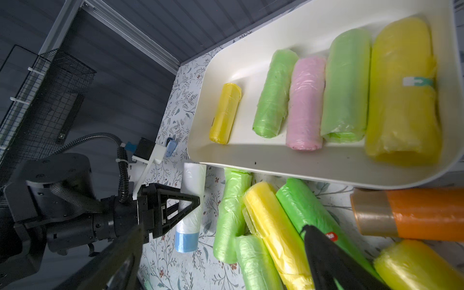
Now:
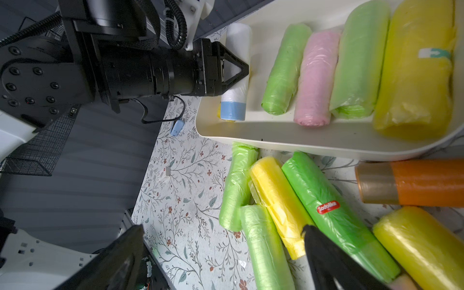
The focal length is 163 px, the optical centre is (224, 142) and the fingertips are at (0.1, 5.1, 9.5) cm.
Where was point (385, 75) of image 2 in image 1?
[372, 102]
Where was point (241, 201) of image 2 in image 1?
[235, 230]
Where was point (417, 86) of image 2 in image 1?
[405, 114]
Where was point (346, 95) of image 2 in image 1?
[336, 122]
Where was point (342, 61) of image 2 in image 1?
[329, 87]
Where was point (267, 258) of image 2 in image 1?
out of view
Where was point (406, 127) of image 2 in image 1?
[398, 154]
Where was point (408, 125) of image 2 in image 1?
[400, 152]
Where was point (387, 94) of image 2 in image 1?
[376, 121]
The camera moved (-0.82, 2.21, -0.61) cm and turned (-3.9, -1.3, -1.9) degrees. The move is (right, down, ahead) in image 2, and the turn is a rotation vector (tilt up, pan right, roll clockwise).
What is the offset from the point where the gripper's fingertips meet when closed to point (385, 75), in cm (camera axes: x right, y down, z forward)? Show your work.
Match in image 1: (372, 102)
Lens distortion: small, but non-square pixels can throw off triangulation
Depth ≈ 19.3 cm
Right of the camera ≈ 19.2 cm
Down from the camera ≈ -7.4 cm
Offset = (right, down, depth) - fingertips = (19.2, -7.4, 19.3) - (0.1, 5.1, 9.5) = (19.1, -12.5, 9.8) cm
Between the fingers? no
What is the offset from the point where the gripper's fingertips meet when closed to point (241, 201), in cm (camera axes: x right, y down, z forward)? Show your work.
Match in image 1: (235, 230)
Lens distortion: small, but non-square pixels can throw off triangulation
Depth ≈ 27.9 cm
Right of the camera ≈ 2.8 cm
Down from the camera ≈ 9.4 cm
Offset = (right, down, depth) - fingertips = (2.8, 9.4, 27.9) - (0.1, 5.1, 9.5) = (2.7, 4.3, 18.4) cm
Between the fingers? no
